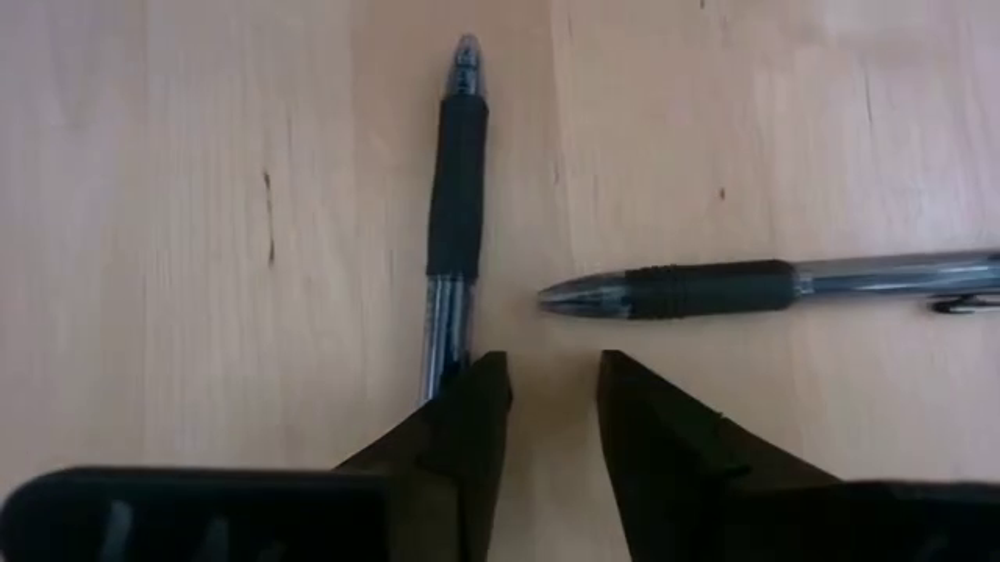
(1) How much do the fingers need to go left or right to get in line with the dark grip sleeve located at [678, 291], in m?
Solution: For the dark grip sleeve located at [678, 291]: 0.024 m right.
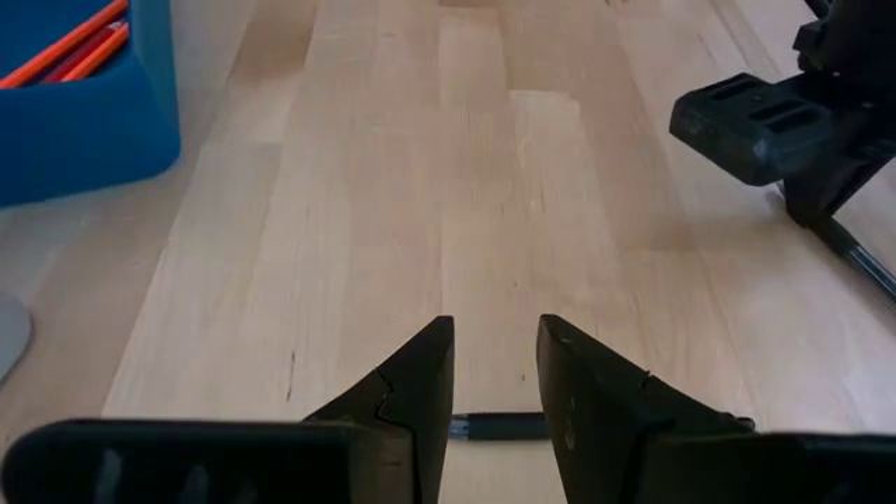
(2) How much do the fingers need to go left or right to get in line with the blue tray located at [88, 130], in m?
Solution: For the blue tray located at [88, 130]: 0.183 m left.
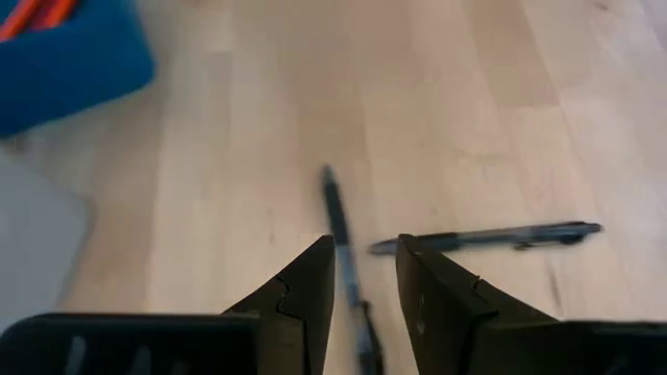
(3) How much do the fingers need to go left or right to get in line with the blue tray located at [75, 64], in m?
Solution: For the blue tray located at [75, 64]: 0.173 m left.
